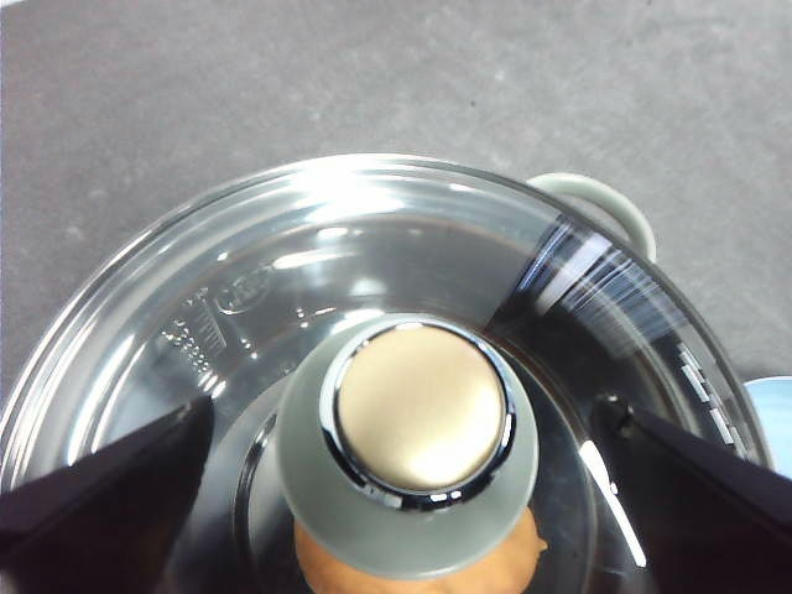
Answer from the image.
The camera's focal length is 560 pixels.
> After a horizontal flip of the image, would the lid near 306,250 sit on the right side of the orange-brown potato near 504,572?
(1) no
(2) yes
(2) yes
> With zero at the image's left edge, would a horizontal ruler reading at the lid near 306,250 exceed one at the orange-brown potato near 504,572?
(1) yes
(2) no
(2) no
